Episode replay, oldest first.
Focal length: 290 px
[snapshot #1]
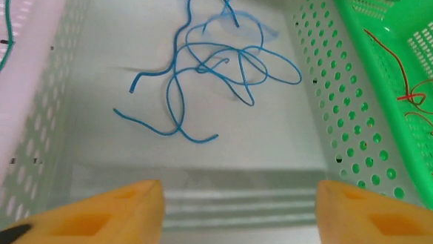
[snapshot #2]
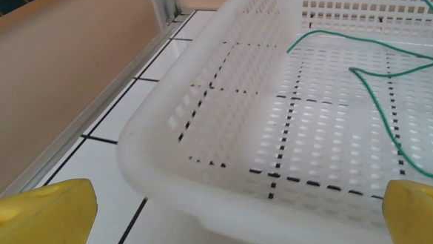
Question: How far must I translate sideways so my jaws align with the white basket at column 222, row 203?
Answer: 0.007m to the left.

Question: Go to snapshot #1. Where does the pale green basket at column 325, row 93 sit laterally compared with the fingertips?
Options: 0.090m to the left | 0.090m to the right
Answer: 0.090m to the right

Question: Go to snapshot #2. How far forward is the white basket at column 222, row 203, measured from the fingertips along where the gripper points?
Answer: 0.016m.

